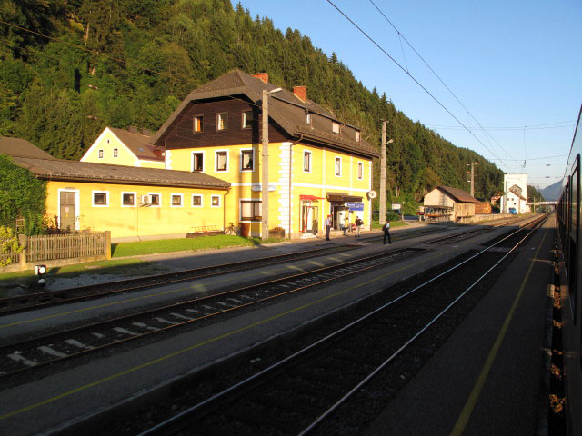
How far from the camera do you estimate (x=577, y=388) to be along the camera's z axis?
439 cm

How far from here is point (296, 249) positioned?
22.7 metres

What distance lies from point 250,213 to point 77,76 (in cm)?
5487

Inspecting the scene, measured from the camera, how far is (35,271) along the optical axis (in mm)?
11453

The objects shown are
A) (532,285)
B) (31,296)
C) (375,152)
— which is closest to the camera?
(31,296)

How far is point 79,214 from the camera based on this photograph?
20.7m

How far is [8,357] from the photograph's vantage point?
6.68 metres

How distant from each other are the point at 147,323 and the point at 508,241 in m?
28.4

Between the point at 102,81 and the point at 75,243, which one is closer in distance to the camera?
the point at 75,243

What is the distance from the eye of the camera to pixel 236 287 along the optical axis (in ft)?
40.4

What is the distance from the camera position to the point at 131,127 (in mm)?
58750

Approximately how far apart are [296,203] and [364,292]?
17.8 meters

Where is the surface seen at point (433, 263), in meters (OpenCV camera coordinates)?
(6.14, 1.98, 17.41)

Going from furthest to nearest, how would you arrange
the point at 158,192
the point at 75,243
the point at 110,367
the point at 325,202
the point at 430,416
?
the point at 325,202 > the point at 158,192 > the point at 75,243 > the point at 110,367 > the point at 430,416

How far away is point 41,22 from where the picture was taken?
2436 inches

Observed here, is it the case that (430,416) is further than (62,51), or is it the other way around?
(62,51)

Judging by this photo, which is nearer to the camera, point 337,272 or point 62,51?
point 337,272

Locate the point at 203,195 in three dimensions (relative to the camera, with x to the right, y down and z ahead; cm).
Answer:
(-619, -157, 2844)

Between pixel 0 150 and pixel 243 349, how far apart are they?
42823 millimetres

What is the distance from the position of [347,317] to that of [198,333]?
342 cm

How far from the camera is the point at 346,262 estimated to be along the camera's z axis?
1706cm

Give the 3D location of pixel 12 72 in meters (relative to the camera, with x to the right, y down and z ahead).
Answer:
(-35.95, -18.83, 52.03)

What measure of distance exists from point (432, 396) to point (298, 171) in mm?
24433
